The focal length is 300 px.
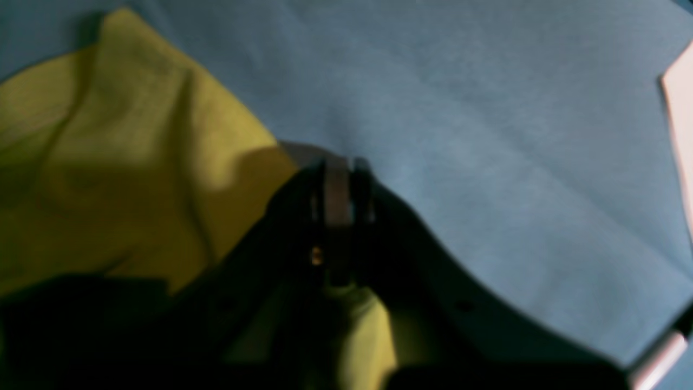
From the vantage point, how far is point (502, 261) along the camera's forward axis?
0.14 meters

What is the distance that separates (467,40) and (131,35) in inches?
4.63

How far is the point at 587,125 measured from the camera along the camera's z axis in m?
0.14

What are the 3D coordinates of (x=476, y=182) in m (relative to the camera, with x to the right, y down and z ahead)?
(0.056, -0.006, 0.130)

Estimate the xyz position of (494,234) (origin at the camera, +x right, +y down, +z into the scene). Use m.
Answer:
(0.068, 0.018, 0.138)

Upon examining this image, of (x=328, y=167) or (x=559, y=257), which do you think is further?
(x=559, y=257)

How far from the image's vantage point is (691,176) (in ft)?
0.55

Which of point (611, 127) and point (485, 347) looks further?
point (611, 127)

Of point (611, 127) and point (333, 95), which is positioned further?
point (611, 127)

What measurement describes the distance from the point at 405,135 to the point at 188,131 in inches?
3.05

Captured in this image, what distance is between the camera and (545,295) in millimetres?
154

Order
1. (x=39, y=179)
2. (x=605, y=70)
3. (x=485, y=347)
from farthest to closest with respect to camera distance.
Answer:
1. (x=605, y=70)
2. (x=39, y=179)
3. (x=485, y=347)

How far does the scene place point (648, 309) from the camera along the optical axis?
0.18m

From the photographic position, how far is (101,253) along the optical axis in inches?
3.74

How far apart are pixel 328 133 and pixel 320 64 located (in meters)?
0.02

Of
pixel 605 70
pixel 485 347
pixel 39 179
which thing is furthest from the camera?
pixel 605 70

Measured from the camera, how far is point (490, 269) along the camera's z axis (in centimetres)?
14.1

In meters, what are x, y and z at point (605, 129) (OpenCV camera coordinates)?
(0.128, -0.033, 0.145)

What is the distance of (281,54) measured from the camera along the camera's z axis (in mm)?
100

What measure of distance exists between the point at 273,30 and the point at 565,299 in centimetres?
19.0

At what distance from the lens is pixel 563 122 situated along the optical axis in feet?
0.45

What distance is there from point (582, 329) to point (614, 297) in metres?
0.03
